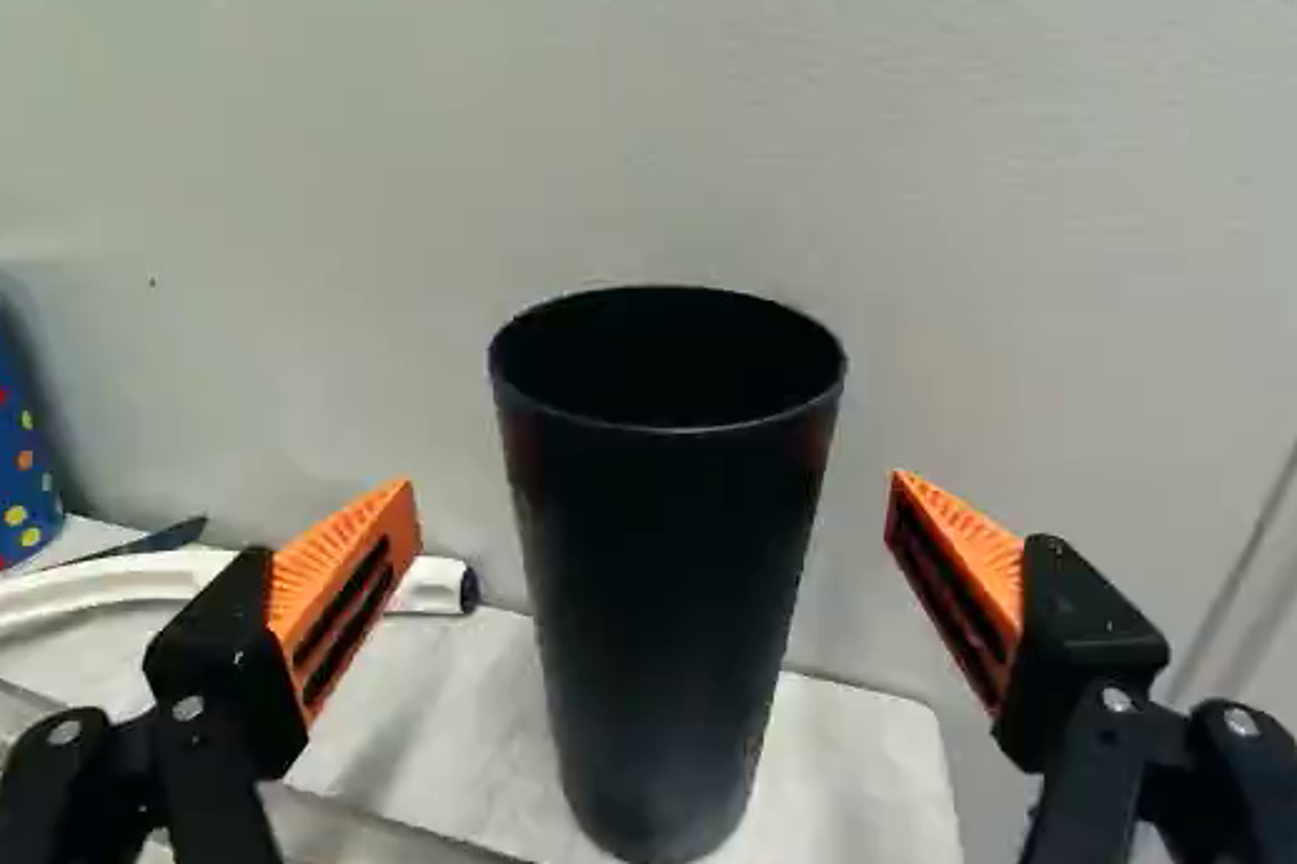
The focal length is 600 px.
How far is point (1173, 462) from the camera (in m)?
0.186
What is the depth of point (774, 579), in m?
0.142
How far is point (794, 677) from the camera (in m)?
0.251
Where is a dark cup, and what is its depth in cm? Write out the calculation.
Pixel: (664, 411)
Endpoints: (654, 286), (743, 804)
Span in the image = sqrt((743 - 654)^2 + (804 - 286)^2) = 526 px
Physical span: about 16.7 cm
Depth = focal length * physical span / span in the image = 600 * 16.7 / 526 = 19.0 cm
